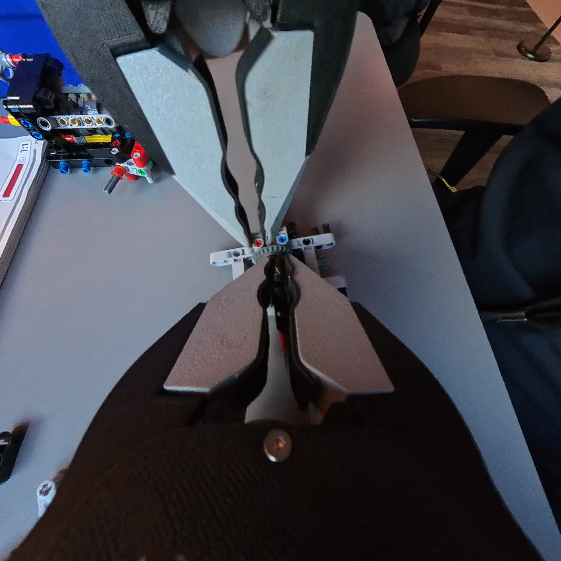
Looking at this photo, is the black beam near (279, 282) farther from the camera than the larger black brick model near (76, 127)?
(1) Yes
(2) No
(2) No

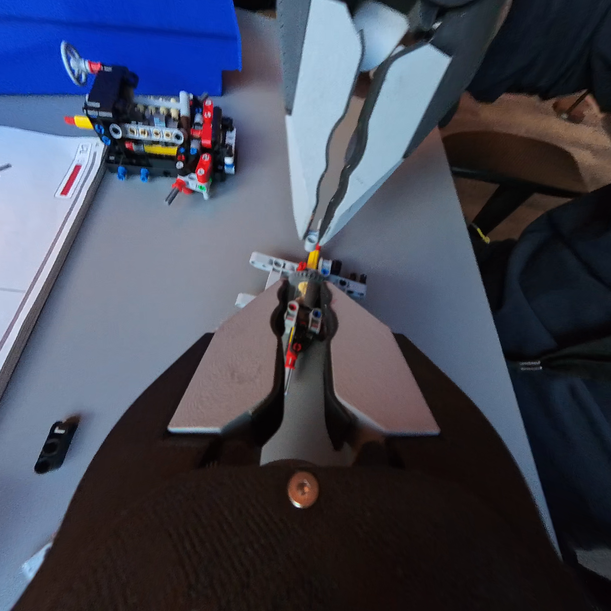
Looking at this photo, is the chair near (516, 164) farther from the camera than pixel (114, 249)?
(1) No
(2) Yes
(2) Yes

